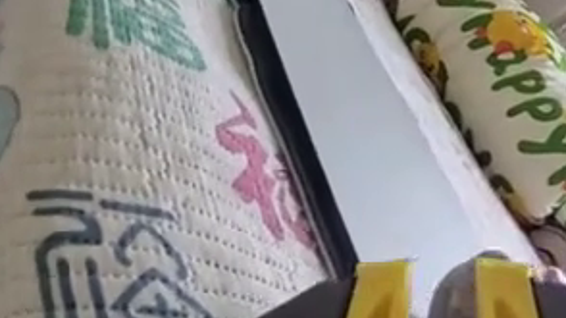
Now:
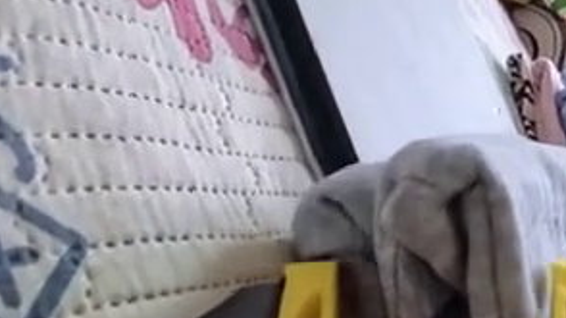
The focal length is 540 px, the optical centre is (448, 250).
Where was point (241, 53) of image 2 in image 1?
[301, 238]
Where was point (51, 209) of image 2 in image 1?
[195, 296]
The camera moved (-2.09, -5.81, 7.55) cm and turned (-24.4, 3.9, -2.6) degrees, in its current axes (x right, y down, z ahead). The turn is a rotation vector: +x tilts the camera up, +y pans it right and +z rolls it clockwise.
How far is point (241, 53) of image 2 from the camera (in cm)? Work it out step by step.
In image 1: (301, 238)
Lens distortion: too large to triangulate
Estimated depth ≈ 18.8 cm
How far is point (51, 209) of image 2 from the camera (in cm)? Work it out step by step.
In image 1: (195, 296)
Lens distortion: too large to triangulate
Estimated depth ≈ 10.1 cm
